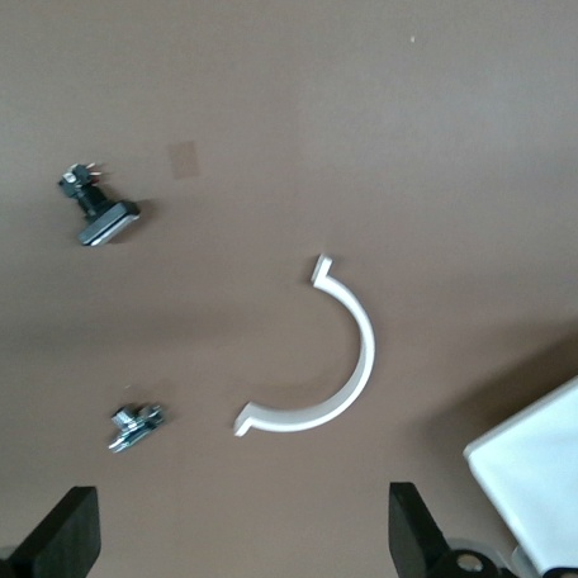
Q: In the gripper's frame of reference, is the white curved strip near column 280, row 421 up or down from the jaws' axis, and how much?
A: down: 0.078 metres
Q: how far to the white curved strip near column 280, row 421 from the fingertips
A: 0.332 metres
